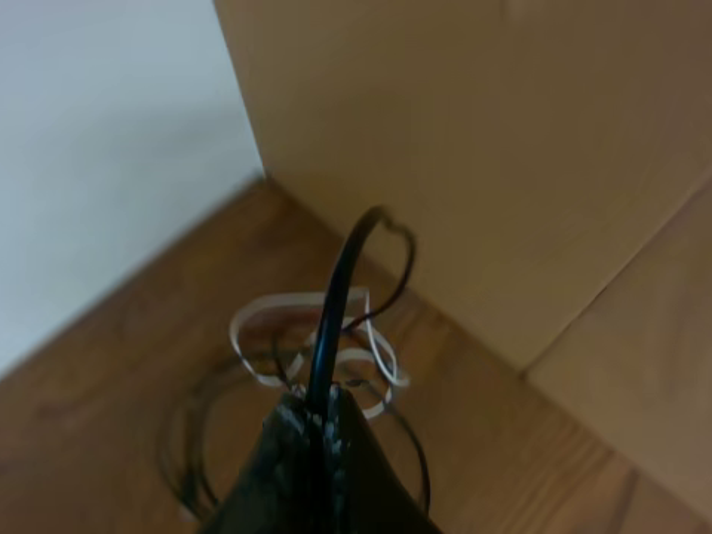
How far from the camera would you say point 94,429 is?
478 millimetres

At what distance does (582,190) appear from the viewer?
298 mm

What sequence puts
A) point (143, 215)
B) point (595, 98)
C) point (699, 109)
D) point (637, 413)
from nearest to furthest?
point (699, 109), point (595, 98), point (637, 413), point (143, 215)

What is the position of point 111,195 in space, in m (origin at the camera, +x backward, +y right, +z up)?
(-0.487, -0.259, 0.077)

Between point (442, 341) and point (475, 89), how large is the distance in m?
0.295

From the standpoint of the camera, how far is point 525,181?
12.75 inches

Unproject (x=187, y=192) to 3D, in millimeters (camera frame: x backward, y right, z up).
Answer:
(-571, -206, 92)

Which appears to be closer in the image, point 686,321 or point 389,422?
point 686,321

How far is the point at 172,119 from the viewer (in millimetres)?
490

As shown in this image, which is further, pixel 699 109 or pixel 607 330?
pixel 607 330

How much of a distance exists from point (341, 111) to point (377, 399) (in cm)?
28.3

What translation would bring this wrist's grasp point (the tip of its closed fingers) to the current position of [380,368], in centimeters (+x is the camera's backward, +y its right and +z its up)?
(-41.8, 3.5, -7.2)

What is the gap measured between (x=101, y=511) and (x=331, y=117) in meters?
0.434

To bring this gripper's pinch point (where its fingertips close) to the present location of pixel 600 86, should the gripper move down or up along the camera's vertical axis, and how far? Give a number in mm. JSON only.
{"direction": "up", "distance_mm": 122}

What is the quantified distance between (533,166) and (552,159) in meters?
0.016

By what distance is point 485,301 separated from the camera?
0.465 meters

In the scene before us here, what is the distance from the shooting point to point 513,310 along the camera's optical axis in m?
0.439

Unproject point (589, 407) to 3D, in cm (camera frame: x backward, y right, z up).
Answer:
(-46.0, 21.1, -12.7)

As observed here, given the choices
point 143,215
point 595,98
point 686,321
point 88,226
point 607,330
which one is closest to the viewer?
point 595,98

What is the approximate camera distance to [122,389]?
49.9 cm

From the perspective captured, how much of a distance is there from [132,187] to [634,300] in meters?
0.469

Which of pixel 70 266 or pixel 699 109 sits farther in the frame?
pixel 70 266

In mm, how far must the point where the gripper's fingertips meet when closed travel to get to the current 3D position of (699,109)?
229

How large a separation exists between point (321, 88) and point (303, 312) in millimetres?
244

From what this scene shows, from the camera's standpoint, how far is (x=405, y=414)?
1.607 ft

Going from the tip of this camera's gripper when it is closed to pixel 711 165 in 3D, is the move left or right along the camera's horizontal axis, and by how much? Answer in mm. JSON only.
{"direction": "right", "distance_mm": 172}

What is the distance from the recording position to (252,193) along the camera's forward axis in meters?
0.628
